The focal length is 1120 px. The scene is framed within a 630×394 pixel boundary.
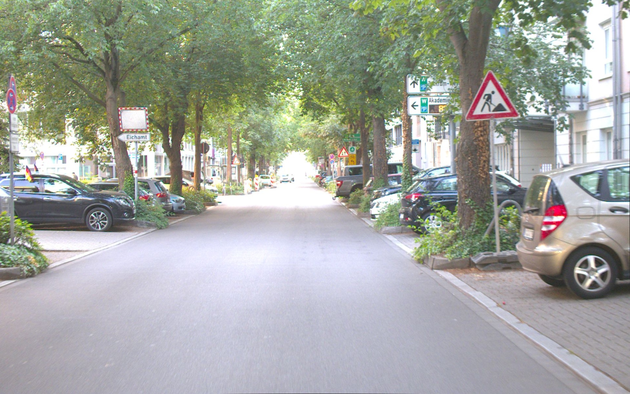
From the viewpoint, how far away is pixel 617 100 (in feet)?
105

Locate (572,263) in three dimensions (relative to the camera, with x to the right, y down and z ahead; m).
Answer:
(2.99, 0.81, 12.97)

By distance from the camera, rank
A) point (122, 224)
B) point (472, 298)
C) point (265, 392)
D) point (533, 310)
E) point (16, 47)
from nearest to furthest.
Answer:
point (265, 392) → point (533, 310) → point (472, 298) → point (16, 47) → point (122, 224)

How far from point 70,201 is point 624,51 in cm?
1630

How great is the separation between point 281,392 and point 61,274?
448 inches

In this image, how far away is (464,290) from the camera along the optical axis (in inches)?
601

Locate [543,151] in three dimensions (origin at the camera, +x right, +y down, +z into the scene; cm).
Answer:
(922, -165, 4498)

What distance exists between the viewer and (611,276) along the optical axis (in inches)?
512

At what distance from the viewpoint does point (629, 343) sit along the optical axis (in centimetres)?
1007

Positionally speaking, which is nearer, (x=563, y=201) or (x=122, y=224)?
(x=563, y=201)

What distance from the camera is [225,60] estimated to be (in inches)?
1700

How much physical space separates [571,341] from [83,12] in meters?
21.6

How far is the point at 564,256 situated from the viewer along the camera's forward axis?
13.0 m

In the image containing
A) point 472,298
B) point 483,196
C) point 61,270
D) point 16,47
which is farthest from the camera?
point 16,47

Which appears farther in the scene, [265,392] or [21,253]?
[21,253]

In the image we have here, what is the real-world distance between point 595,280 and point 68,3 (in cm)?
1860

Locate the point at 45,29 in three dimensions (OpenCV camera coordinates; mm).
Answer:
(-6951, -4221, 29215)

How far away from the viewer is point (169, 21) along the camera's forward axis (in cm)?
3354

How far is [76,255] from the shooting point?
23.6 m

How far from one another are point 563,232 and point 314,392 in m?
5.90

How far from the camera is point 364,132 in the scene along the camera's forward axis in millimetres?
61375

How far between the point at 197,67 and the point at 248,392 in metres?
37.7

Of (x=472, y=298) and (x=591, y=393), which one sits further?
(x=472, y=298)
